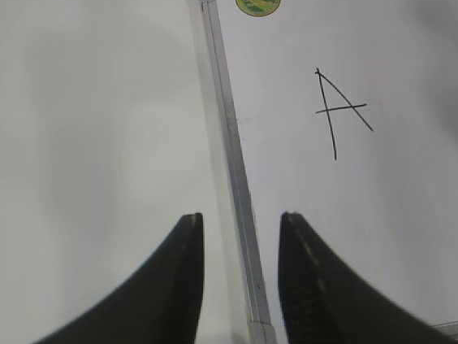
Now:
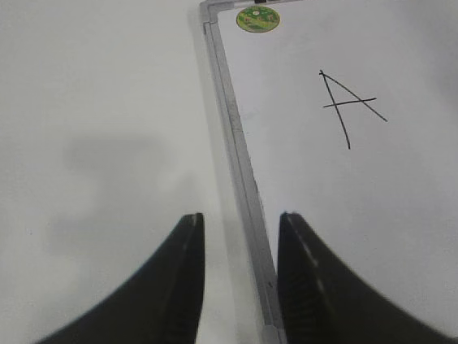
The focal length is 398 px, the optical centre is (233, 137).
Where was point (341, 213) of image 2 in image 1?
[321, 224]
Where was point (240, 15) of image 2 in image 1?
out of view
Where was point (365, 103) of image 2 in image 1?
[355, 110]
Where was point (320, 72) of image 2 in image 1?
[316, 71]
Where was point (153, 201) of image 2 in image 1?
[158, 208]
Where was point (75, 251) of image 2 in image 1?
[93, 255]
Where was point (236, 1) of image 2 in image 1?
out of view
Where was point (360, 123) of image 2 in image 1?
[348, 131]
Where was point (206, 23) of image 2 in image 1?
[204, 3]
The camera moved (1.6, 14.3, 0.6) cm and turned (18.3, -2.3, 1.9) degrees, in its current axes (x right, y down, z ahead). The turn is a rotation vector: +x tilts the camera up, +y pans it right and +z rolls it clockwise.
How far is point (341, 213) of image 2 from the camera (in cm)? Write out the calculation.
Match in image 1: (321, 224)
Lens distortion: small
With the camera's turn undone = (321, 224) rotated by (-18.3, 2.3, -1.9) degrees = (357, 371)
Shift in y = 371 - 213 = 158 px
Pixels from centre = 371 - 137 = 234 px
Depth = (focal length * move down - pixels from centre * move ahead) / shift = (398 * 14.3 - 234 * 0.6) / 158 = (5691.4 - 140.4) / 158 = 5551 / 158 = 35.1 cm
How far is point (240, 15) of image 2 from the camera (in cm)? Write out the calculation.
Match in image 1: out of view, so can't triangulate
Estimated depth: about 52.3 cm
